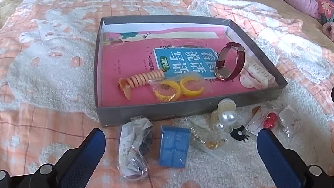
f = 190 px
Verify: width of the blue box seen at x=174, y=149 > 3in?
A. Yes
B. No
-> B. No
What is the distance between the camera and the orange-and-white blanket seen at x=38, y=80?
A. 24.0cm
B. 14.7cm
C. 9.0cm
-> A. 24.0cm
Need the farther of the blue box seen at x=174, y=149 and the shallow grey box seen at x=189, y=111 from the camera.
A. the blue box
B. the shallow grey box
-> B. the shallow grey box
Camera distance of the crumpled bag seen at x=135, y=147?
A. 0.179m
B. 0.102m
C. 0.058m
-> A. 0.179m
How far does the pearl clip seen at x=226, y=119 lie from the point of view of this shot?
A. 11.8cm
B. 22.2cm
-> B. 22.2cm
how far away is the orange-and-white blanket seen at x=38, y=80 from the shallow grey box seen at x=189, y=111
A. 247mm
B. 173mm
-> A. 247mm
